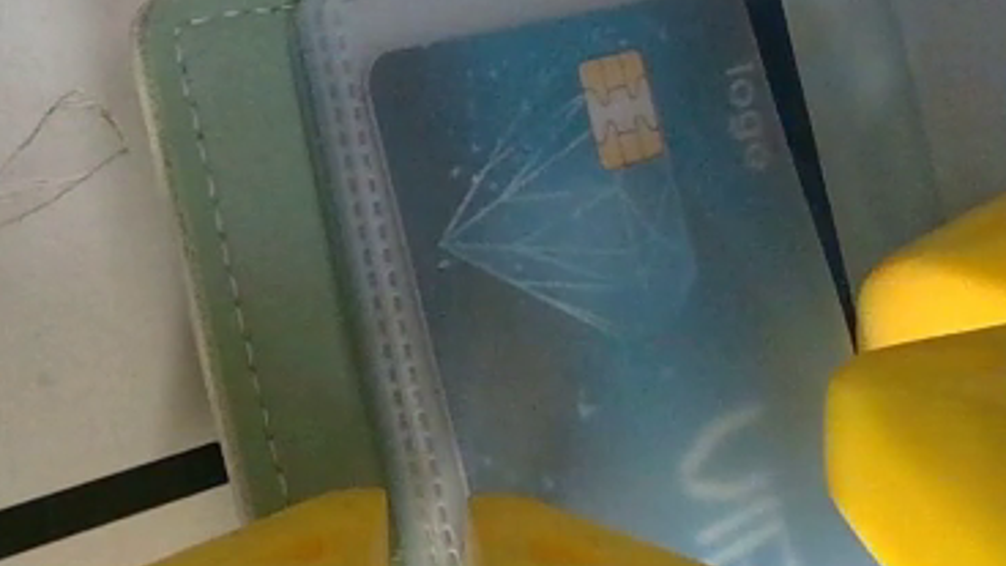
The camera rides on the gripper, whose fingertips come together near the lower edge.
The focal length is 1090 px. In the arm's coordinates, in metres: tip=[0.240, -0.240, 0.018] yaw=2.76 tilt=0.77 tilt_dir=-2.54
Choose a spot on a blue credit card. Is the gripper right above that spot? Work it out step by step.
Blue credit card: pixel (591, 258)
Where the gripper would land: (412, 543)
Gap right in the picture ≈ 0.018 m
Gap up in the picture ≈ 0.025 m
Picture right, in the arm's axes = (cos(yaw), sin(yaw)) = (cos(2.76), sin(2.76)) = (-0.928, 0.372)
Picture up, in the arm's axes = (-sin(yaw), cos(yaw)) = (-0.372, -0.928)
Move = gap right × picture right + gap up × picture up = 0.018 × (-0.928, 0.372) + 0.025 × (-0.372, -0.928) = (-0.026, -0.017) m
New position = tip + move = (0.240, -0.240) + (-0.026, -0.017) = (0.214, -0.257) m
Distance to move = √((-0.026)² + (-0.017)²) = 0.031 m
Lined up (within 0.02 m)? 0.031 ≥ 0.02, so no
